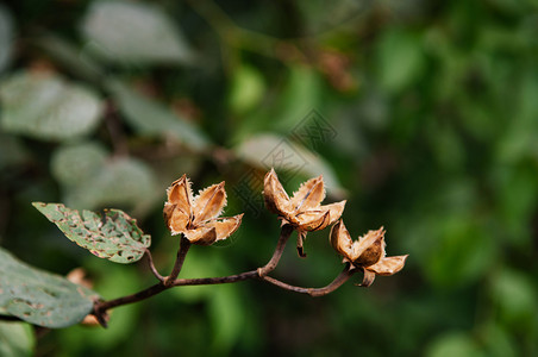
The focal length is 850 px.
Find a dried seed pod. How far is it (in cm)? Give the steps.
Position in the image: (301, 206)
Opposite edges: (263, 187), (335, 221)
Size in pixels = √((335 - 263)² + (221 - 187)²) = 80 px
Actual size ≈ 2.5 cm
Distance = focal length · actual size / size in pixels = 850 · 2.5 / 80 = 26.6 cm
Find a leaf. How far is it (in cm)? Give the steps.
Position in the image: (100, 232)
Opposite edges: (32, 204), (145, 248)
Size in pixels = √((145 - 32)² + (248 - 204)²) = 121 px
Actual size ≈ 4.0 cm
Distance = focal length · actual size / size in pixels = 850 · 4.0 / 121 = 28.1 cm
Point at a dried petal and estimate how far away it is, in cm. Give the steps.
Position in the image: (276, 195)
Opposite edges: (267, 173), (287, 218)
Size in pixels = √((287 - 267)² + (218 - 173)²) = 49 px
Actual size ≈ 1.6 cm
Distance = focal length · actual size / size in pixels = 850 · 1.6 / 49 = 27.8 cm
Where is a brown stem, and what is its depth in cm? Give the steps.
Position in the image: (219, 280)
Opposite edges: (95, 304), (355, 270)
Size in pixels = √((355 - 95)² + (304 - 270)²) = 262 px
Actual size ≈ 8.4 cm
Distance = focal length · actual size / size in pixels = 850 · 8.4 / 262 = 27.3 cm
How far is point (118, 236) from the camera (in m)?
0.285
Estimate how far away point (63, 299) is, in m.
0.305
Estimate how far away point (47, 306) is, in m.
0.297
